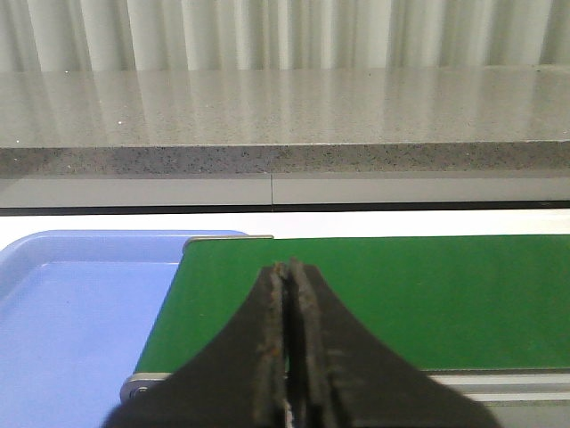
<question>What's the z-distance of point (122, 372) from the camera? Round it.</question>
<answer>The depth is 33 centimeters.</answer>
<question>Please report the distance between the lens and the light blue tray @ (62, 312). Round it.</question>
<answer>Looks like 39 centimeters.</answer>
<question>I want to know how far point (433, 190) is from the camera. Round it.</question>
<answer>55 centimeters or so.</answer>
